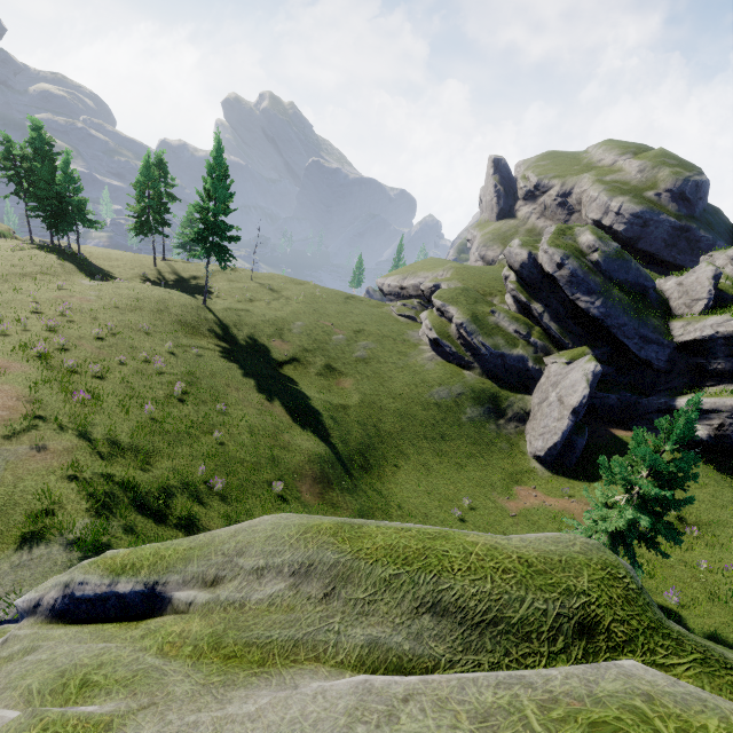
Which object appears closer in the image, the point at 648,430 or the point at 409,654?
the point at 409,654

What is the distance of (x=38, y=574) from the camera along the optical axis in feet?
30.4

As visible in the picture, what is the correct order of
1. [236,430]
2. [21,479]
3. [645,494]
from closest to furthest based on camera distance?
[21,479], [645,494], [236,430]

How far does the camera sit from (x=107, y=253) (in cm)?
4894

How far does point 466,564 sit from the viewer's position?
2.42m

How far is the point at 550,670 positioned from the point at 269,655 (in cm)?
183

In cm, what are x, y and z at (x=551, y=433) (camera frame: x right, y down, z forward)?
(1470, 532, 2912)

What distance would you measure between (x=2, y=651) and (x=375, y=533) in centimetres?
453

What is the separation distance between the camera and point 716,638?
16766 mm

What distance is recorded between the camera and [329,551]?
2783 millimetres

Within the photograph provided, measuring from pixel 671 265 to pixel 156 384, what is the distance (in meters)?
62.7

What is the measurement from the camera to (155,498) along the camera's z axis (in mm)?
13633

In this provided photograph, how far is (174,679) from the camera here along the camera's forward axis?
2.29 meters

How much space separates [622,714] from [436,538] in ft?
5.02

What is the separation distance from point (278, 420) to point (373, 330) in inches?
818

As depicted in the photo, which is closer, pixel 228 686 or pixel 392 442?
pixel 228 686

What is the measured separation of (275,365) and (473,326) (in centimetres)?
2029

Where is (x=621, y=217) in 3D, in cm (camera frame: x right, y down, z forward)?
(3429, -2011, 4931)

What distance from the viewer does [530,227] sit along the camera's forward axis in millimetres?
62719

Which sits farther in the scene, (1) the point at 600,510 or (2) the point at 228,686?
(1) the point at 600,510

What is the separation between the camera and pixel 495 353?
3647 centimetres

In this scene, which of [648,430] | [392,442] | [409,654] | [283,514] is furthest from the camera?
[648,430]

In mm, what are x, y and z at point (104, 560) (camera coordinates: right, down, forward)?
(-2912, 2160, 4078)
